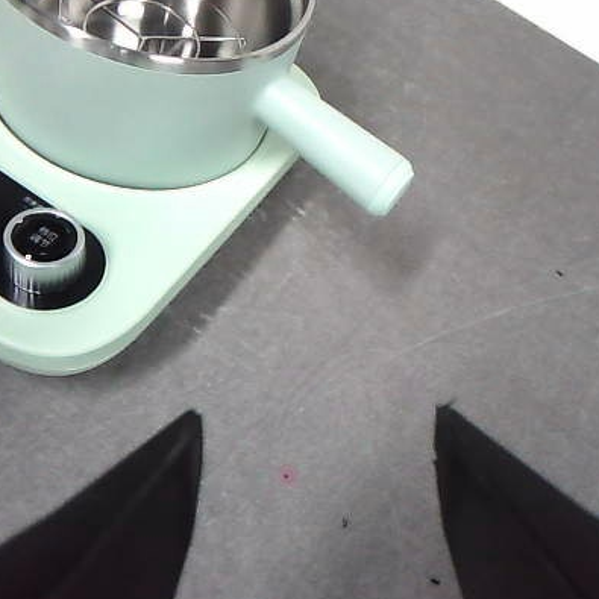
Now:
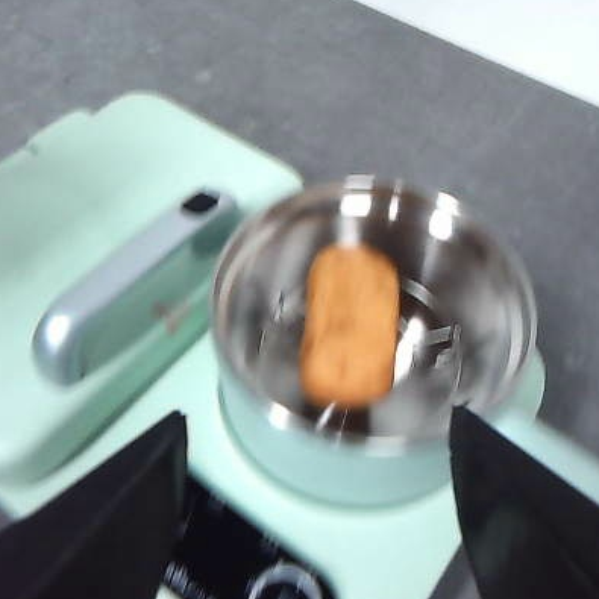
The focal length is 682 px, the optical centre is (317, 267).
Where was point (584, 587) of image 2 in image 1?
on the gripper
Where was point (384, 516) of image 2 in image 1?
[158, 192]
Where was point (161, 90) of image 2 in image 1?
out of view
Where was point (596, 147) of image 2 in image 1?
out of view
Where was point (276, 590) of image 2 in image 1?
[39, 223]
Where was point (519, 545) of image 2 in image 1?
on the gripper
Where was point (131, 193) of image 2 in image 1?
out of view
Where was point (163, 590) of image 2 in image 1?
out of view
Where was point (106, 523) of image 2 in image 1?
on the gripper
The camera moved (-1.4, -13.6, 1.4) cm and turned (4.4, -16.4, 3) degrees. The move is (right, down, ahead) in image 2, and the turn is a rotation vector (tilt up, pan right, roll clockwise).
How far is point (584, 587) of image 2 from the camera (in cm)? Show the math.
Same point in image 1: it moves with the camera, so can't triangulate
Depth ≈ 7.2 cm
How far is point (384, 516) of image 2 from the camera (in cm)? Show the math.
Same point in image 1: (158, 192)
Lens distortion: small
With the camera's turn undone = (158, 192) rotated by (-4.4, 16.4, -3) degrees = (354, 249)
Disparity in y = 249 - 516 = -267 px
Pixels from centre = 249 - 267 = -18 px
Depth = (focal length × move down - pixels from centre × move ahead) / disparity = (682 × (-13.6) - (-18) × 1.4) / (-267) = (-9275.2 - (-25.2)) / (-267) = -9250 / (-267) = 34.6 cm
